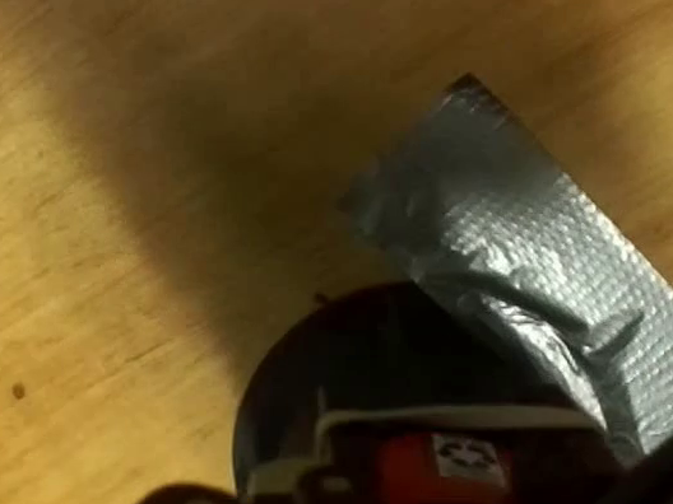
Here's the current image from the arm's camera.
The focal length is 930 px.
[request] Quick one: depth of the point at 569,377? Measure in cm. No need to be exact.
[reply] Depth: 26 cm.
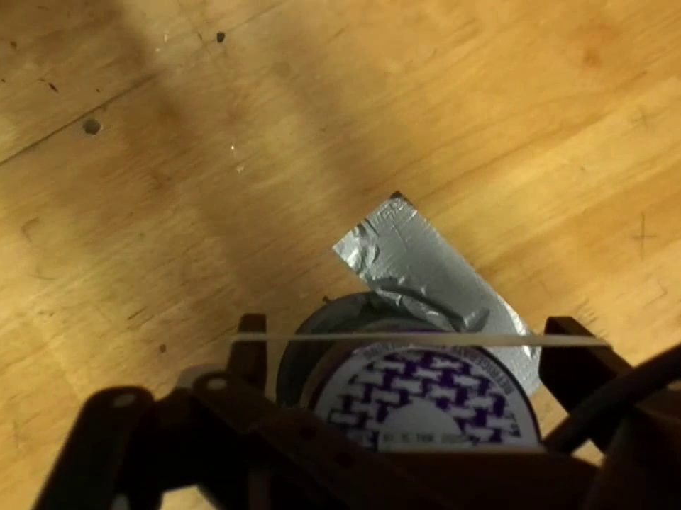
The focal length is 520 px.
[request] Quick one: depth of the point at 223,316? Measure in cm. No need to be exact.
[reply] Depth: 28 cm.
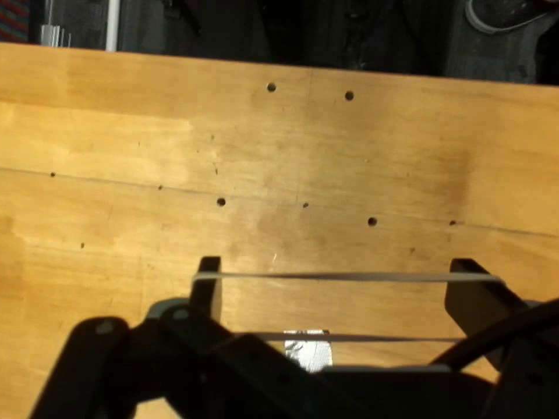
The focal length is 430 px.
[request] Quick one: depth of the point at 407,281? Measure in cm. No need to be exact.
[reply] Depth: 45 cm.
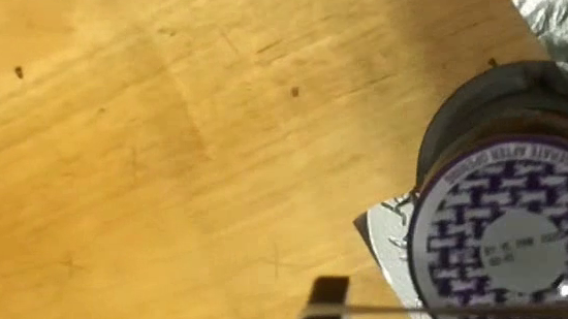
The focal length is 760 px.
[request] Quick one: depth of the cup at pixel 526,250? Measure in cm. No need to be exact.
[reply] Depth: 20 cm.
